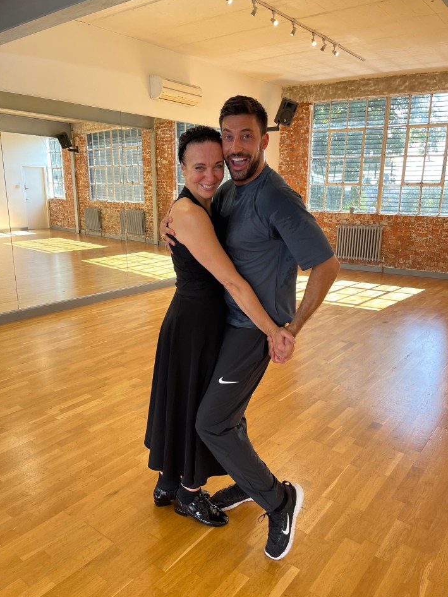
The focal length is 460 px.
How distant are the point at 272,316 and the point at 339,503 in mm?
1157

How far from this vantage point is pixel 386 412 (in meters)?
3.30

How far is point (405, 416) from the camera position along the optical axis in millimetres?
3257

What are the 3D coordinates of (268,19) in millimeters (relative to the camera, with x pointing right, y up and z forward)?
(541, 3368, 5608)

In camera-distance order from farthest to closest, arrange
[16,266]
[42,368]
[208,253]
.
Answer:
[16,266], [42,368], [208,253]

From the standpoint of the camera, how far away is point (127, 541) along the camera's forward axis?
2053mm

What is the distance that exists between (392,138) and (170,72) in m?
4.33

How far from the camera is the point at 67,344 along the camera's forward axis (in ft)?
15.2

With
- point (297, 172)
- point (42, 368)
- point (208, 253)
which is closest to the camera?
point (208, 253)

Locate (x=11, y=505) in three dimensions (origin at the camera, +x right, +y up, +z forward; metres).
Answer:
(-1.05, -1.02, 2.29)

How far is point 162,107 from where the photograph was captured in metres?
6.85

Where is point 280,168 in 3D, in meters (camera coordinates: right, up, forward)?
(1.21, 2.79, 10.01)

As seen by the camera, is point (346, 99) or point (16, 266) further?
point (346, 99)

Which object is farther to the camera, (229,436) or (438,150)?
(438,150)

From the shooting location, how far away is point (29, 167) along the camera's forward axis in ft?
18.0

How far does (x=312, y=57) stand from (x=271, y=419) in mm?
6345

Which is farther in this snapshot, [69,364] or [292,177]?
[292,177]

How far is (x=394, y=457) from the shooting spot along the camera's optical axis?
2743mm

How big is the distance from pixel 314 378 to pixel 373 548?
1921 mm

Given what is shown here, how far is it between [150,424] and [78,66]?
16.6 ft

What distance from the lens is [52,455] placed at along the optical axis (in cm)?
272

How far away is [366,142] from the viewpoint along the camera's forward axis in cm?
897

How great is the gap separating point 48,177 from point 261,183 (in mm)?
4764
